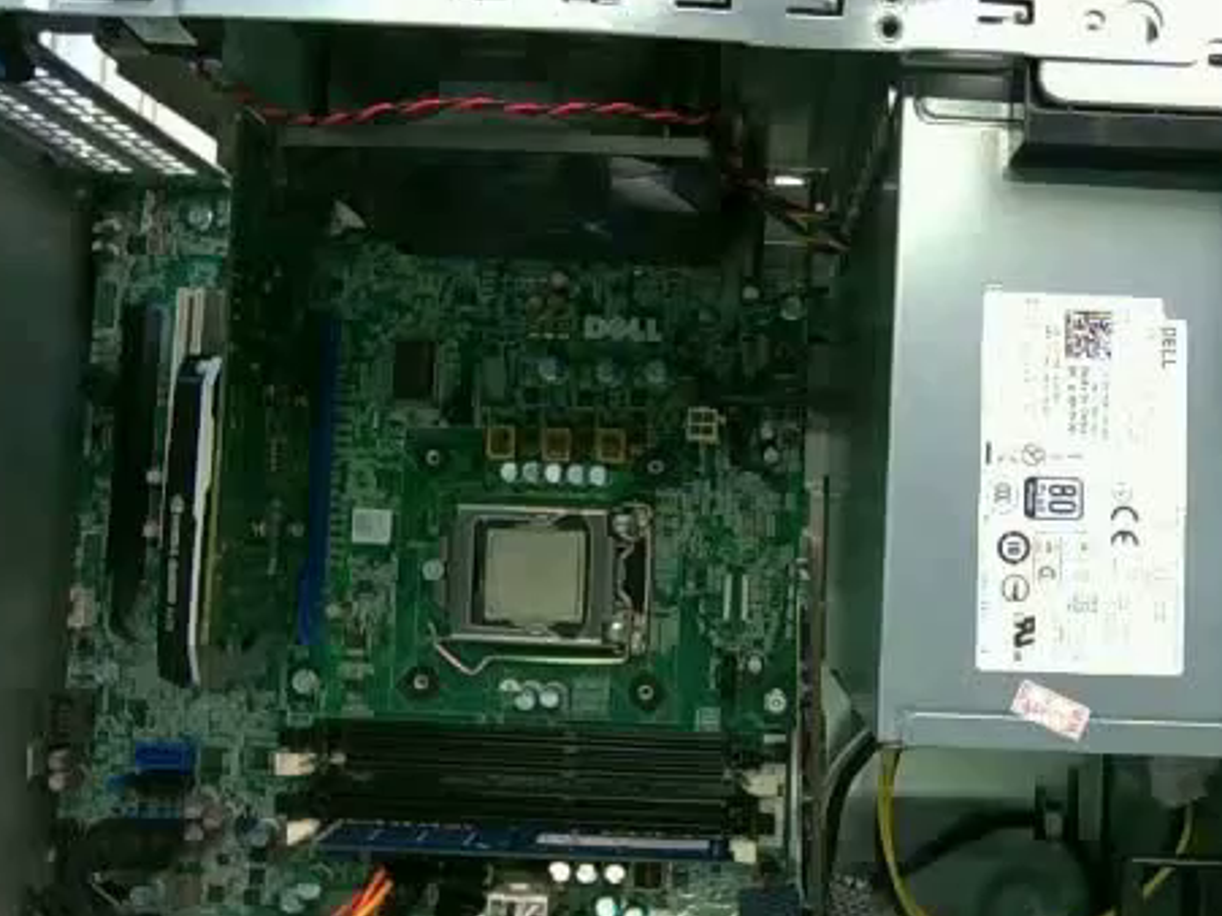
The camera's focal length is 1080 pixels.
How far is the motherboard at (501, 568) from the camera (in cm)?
36.1
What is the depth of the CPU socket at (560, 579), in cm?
35.6
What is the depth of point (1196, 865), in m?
0.219
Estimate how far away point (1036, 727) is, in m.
0.217
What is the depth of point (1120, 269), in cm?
22.2
